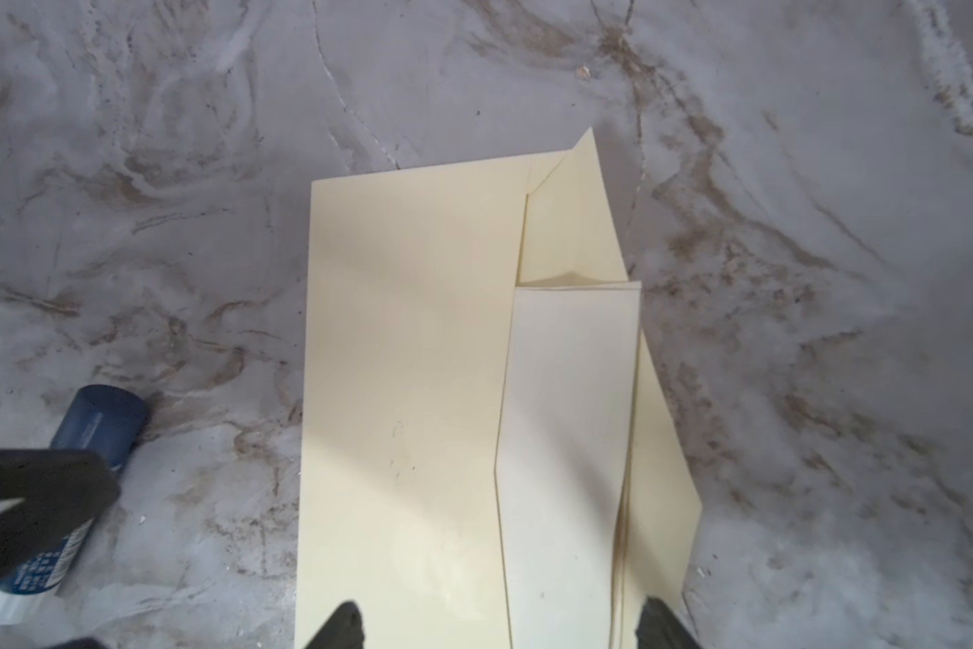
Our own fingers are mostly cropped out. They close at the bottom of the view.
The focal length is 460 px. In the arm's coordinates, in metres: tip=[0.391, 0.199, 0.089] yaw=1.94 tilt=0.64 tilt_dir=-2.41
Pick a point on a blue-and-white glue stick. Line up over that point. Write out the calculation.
Blue-and-white glue stick: pixel (105, 418)
Spot straight below the gripper: (546, 543)
Error right in the image ≈ -0.178 m
Error up in the image ≈ 0.042 m
Image right, in the arm's axes = (cos(yaw), sin(yaw)) = (cos(1.94), sin(1.94)) = (-0.361, 0.933)
Image up, in the arm's axes = (-sin(yaw), cos(yaw)) = (-0.933, -0.361)
Move = error right × image right + error up × image up = -0.178 × (-0.361, 0.933) + 0.042 × (-0.933, -0.361) = (0.025, -0.181) m
Target = tip + move = (0.391, 0.199) + (0.025, -0.181) = (0.416, 0.018) m
Distance to move = √(0.025² + (-0.181)²) = 0.183 m
Lined up already (within 0.02 m)? 0.183 ≥ 0.02, so no
